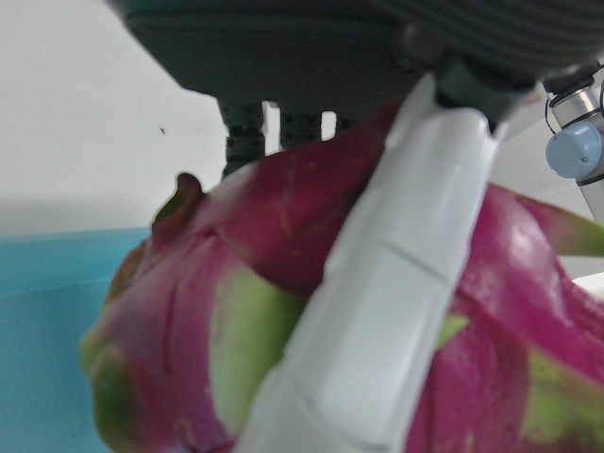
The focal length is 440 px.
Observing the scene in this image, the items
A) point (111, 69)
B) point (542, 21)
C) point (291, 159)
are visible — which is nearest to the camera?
point (542, 21)

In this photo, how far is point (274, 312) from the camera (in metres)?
0.074

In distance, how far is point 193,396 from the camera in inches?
2.96

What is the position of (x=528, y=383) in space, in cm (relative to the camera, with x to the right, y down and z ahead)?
(3.6, 2.5, 7.0)

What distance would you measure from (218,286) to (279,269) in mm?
11

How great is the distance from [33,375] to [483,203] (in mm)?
308

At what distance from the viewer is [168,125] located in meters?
0.475

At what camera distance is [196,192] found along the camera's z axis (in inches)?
3.98

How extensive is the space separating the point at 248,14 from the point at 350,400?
0.063 meters

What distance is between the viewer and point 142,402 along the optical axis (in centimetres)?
8.5

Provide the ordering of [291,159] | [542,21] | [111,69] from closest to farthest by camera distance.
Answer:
[542,21] < [291,159] < [111,69]

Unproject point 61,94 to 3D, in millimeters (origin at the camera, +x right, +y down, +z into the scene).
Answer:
(-211, -113, 381)

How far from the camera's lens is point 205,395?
0.242 feet

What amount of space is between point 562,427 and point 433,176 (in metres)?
0.046

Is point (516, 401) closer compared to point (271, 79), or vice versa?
point (516, 401)

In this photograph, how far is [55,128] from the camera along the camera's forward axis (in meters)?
0.365

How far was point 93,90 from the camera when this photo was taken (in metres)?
0.410

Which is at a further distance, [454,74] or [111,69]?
[111,69]

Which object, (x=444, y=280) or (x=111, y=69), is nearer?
(x=444, y=280)

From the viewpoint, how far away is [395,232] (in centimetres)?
6.4

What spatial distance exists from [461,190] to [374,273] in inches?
0.74

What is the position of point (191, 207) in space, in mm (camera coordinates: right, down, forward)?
(-25, -4, 99)

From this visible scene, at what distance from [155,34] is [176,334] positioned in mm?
55
